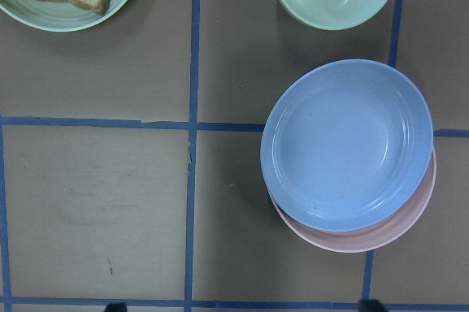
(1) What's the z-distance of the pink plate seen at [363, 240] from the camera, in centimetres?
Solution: It's about 48.1 cm away.
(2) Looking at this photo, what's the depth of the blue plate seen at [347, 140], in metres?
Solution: Estimated at 0.475 m.
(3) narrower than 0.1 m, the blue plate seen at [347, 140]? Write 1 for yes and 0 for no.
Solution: 0
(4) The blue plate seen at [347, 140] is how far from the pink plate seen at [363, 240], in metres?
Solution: About 0.129 m.
